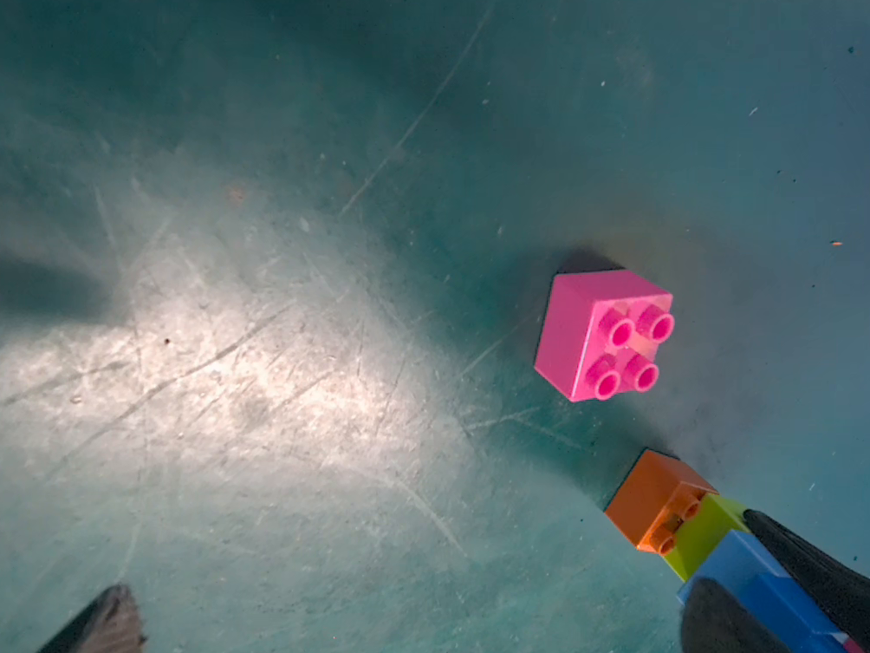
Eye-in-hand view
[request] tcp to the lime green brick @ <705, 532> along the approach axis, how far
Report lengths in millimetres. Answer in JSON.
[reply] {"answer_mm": 86}
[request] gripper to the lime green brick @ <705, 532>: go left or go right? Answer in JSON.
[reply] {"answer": "right"}
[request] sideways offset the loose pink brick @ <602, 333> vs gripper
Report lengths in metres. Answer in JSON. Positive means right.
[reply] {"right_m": 0.055}
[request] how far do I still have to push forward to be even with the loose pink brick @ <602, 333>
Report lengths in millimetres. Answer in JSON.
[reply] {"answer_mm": 78}
